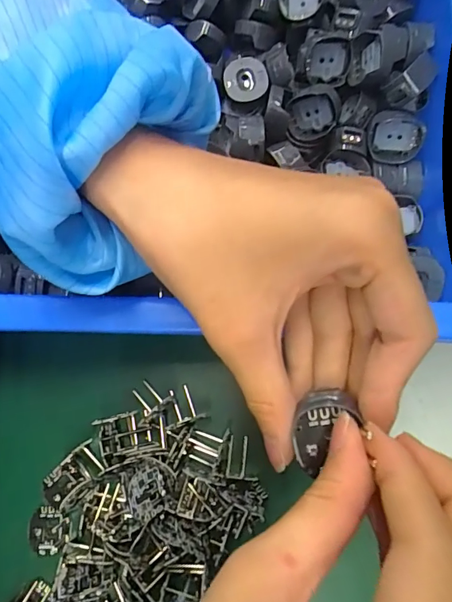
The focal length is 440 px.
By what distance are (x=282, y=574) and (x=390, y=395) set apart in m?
0.06

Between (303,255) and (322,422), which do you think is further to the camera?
(322,422)

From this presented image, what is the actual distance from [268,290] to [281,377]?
0.03 m

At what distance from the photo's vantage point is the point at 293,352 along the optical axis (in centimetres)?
16.4

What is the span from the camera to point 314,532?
0.12m

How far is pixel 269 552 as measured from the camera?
0.396 feet

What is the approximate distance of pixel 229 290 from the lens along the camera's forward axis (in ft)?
0.44

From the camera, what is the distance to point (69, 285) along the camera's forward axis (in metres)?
0.17

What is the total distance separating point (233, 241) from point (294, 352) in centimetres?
5.4

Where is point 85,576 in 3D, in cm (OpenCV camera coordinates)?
(-7.3, 14.2, 23.0)

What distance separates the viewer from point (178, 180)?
0.450ft

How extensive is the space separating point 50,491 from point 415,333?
0.21m

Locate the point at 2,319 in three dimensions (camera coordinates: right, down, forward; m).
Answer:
(-0.097, 0.008, 0.192)

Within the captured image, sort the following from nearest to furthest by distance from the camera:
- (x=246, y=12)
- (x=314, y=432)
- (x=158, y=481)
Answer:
1. (x=314, y=432)
2. (x=158, y=481)
3. (x=246, y=12)

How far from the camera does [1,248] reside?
9.08 inches

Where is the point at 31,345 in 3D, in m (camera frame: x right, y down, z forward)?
(-0.110, 0.025, 0.252)

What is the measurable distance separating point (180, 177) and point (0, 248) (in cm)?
13.9

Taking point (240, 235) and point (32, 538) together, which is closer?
point (240, 235)

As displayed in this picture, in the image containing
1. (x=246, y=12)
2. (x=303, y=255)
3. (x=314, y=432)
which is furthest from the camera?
(x=246, y=12)

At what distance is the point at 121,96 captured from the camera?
130 mm

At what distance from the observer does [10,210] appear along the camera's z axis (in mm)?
137

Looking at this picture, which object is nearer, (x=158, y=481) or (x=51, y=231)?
(x=51, y=231)

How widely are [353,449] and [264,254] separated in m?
0.06
